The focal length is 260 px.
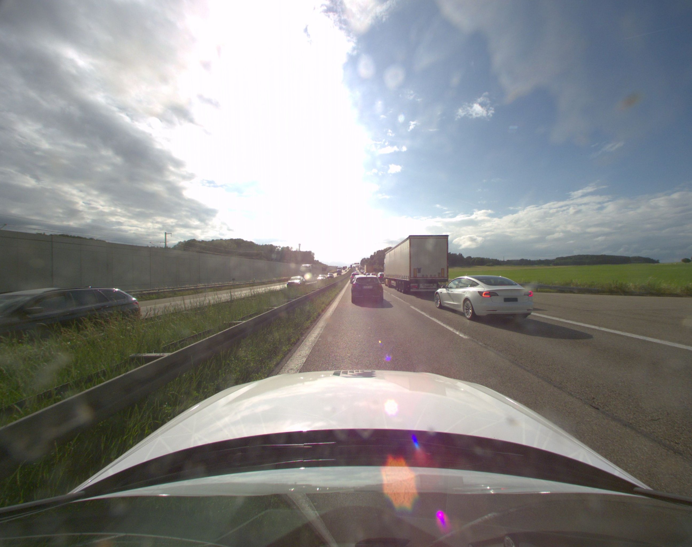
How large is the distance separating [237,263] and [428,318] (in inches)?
2109

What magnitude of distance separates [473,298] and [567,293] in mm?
14563

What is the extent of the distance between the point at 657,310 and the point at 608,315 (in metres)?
3.05

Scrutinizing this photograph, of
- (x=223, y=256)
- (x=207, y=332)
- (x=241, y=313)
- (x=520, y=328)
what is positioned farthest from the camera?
(x=223, y=256)

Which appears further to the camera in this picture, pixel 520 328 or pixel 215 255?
pixel 215 255

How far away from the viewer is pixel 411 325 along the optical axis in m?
7.49

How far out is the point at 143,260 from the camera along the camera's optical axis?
30.5 meters

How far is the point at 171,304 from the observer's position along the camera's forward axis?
594 centimetres

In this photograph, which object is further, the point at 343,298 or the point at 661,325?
the point at 343,298

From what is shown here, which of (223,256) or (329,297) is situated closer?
(329,297)

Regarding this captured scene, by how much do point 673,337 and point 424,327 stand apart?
533 centimetres

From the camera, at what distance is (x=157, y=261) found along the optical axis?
32.6 m

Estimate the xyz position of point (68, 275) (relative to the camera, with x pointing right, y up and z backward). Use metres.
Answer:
(-24.50, -0.32, -22.46)

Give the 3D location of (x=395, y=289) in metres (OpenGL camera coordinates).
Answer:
(4.36, -1.66, -25.31)

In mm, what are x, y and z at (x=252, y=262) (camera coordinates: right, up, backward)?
(-23918, 2195, -62803)

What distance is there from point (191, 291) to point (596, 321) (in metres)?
33.6

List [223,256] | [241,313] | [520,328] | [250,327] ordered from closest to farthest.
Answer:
[250,327] → [241,313] → [520,328] → [223,256]

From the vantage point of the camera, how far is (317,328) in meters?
7.47

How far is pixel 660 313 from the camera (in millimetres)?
8995

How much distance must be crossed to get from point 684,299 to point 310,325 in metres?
19.8

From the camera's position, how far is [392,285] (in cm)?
2771

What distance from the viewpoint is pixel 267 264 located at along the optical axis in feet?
243

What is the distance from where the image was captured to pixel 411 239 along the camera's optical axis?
1720cm
